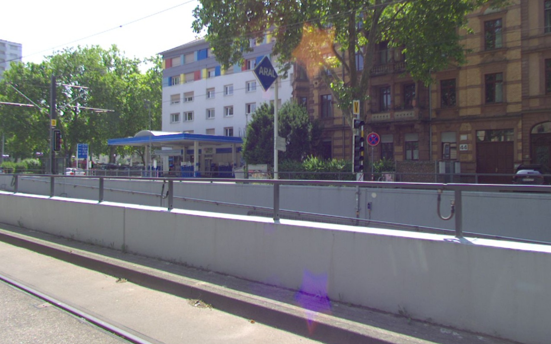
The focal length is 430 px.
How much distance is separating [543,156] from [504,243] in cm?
2064

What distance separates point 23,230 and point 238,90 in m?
48.7

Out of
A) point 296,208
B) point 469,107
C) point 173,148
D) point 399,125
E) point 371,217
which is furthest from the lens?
point 173,148

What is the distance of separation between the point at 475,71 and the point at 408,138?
634 cm

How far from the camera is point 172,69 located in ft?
214

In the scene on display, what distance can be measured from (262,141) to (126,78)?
5393 cm

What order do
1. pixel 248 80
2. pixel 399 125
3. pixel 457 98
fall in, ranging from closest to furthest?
pixel 399 125, pixel 457 98, pixel 248 80

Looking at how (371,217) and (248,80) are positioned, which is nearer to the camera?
(371,217)

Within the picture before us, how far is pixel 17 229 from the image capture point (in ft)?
30.0

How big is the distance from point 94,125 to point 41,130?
9320mm

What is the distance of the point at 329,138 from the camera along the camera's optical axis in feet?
122

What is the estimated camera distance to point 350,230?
13.2m

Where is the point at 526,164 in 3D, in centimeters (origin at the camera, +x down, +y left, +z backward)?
(-38, -1338, -2345)

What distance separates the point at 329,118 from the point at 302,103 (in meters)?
3.32

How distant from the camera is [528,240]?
10.2 meters

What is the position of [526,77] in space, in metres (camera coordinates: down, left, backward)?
(-5.86, -15.90, -27.58)

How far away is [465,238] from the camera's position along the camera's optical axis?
11100 millimetres

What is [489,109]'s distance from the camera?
2892 cm

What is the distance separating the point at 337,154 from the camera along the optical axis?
36335mm

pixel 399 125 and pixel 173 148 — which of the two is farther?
pixel 173 148

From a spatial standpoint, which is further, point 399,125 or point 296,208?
point 399,125

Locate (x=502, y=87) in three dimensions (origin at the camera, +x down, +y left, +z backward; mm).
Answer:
(-5418, -14832, -28457)

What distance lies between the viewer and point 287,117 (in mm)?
33153
